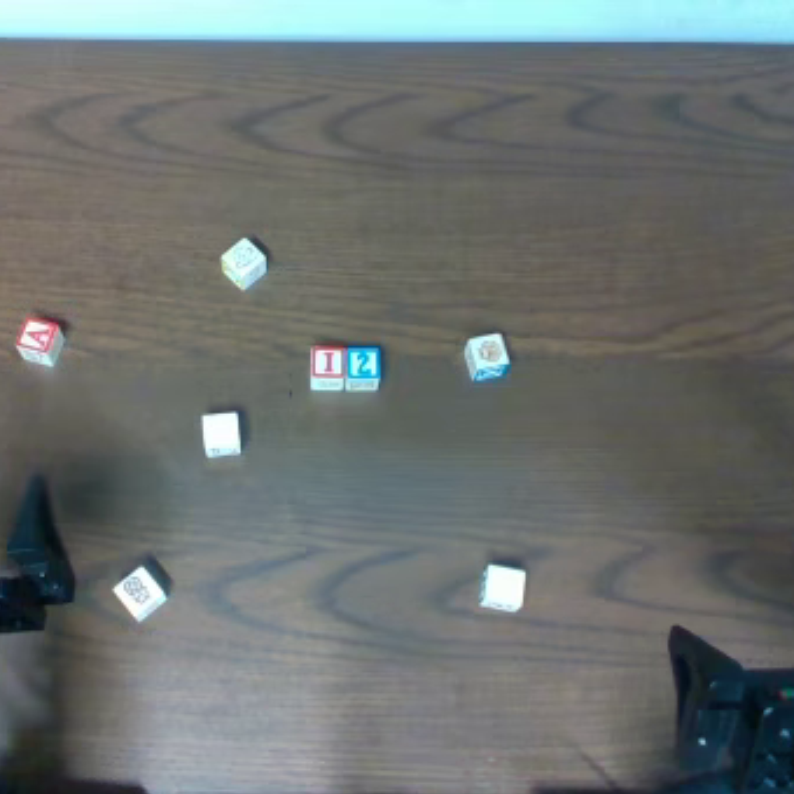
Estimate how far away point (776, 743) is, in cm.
52.1
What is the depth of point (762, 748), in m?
0.522
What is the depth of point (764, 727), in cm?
51.6
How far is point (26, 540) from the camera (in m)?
0.685
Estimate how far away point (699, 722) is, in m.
0.538
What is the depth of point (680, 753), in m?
0.554
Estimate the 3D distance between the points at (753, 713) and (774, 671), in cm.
2.7
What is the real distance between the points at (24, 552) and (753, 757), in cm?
43.6
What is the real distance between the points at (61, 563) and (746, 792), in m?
0.442
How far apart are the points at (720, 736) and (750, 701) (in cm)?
3.4
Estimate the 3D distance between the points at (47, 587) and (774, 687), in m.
0.444
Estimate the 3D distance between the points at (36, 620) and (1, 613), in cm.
2.5
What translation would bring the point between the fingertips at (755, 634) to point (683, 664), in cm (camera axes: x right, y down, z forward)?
-4.9, 1.3, -2.0
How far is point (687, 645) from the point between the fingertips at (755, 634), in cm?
6.8
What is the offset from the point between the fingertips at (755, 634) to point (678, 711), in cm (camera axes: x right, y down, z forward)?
-5.9, 3.3, -4.1
